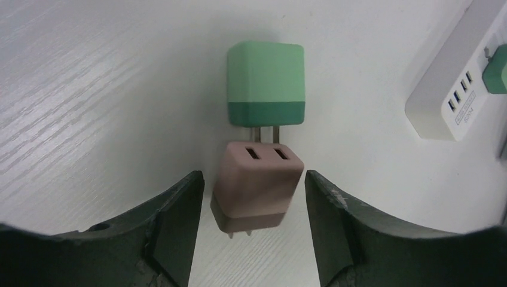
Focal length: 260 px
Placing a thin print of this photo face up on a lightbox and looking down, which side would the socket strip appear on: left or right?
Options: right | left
right
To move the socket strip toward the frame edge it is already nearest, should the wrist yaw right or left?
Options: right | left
left
